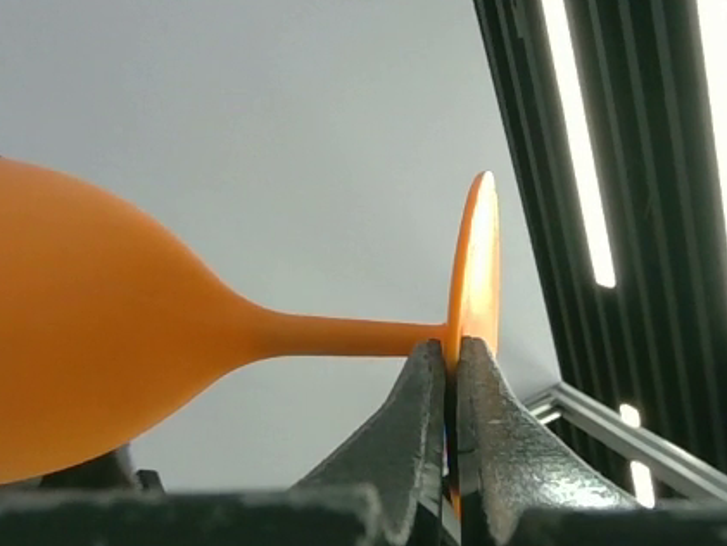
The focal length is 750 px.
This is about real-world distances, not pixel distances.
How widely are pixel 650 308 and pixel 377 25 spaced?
1998mm

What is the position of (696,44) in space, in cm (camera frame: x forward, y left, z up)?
(197.2, -93.5, 64.4)

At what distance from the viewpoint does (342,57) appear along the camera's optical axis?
843 mm

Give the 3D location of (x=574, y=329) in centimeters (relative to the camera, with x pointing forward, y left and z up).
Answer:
(297.7, -86.6, -23.0)

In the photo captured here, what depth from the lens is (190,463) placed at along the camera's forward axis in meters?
0.881

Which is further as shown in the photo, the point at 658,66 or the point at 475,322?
the point at 658,66

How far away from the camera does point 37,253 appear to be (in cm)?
15.5

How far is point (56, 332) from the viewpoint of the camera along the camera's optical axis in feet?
0.500

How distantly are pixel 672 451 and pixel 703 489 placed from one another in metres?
0.084

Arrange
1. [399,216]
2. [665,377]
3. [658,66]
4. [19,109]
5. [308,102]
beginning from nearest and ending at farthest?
[19,109] < [308,102] < [399,216] < [658,66] < [665,377]

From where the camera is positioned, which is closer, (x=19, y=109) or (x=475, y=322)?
(x=475, y=322)

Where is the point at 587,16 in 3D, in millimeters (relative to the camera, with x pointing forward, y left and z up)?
(2297, -720, 823)

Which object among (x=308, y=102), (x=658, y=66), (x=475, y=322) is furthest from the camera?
(x=658, y=66)

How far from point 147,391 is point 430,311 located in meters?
0.798

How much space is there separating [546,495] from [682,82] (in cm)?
225.7

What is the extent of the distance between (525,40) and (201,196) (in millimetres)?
2063

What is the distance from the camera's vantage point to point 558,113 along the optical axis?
258.2cm

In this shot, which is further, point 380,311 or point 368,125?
point 380,311

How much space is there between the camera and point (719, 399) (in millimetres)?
2385

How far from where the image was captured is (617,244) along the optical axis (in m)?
2.565

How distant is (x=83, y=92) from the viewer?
30.42 inches

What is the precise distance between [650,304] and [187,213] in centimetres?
208.5

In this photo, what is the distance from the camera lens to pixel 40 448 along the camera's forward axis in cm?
15.9
